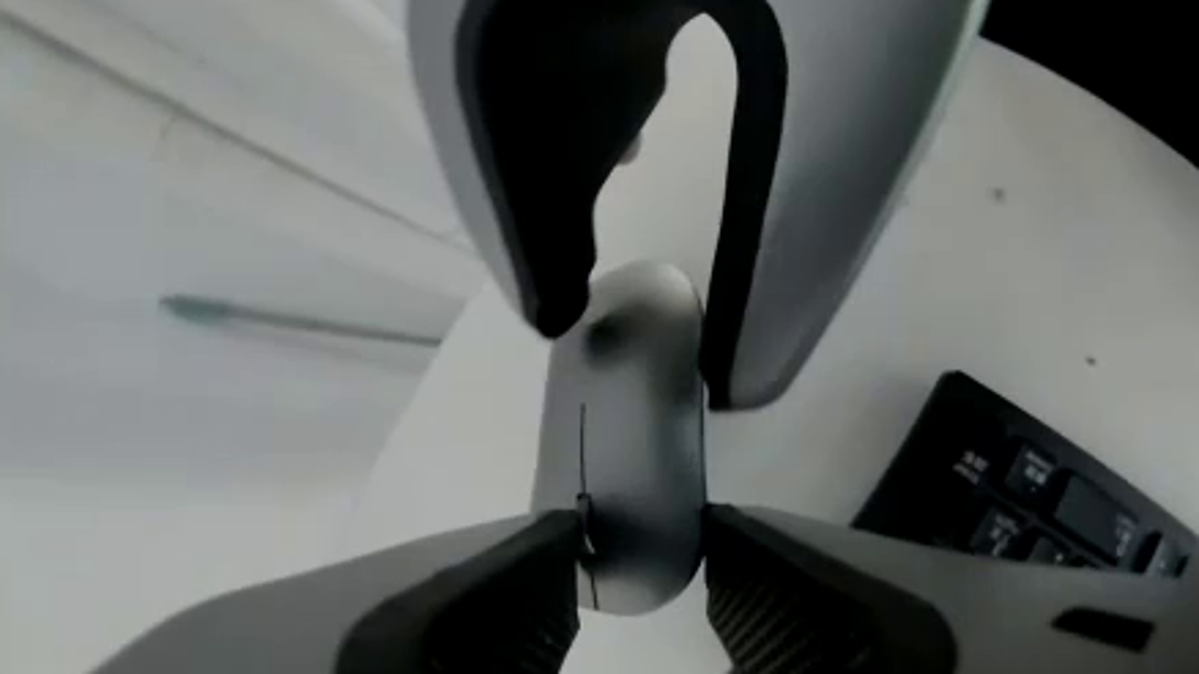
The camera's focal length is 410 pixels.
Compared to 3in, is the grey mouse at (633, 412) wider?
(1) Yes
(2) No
2
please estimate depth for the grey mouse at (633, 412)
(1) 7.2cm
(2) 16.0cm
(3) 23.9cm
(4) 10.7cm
4
